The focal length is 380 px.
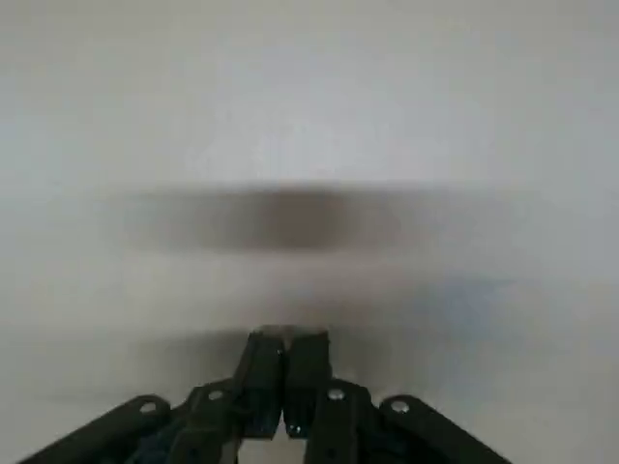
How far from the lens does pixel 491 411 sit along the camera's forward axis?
179 millimetres

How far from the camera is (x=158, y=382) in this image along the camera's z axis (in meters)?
0.177

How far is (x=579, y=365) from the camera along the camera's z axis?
0.175m

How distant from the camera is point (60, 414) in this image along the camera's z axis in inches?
7.16

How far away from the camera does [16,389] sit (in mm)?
181

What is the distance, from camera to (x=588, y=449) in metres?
0.184

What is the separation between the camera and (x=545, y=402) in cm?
17.9

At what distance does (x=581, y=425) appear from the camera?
0.599 feet
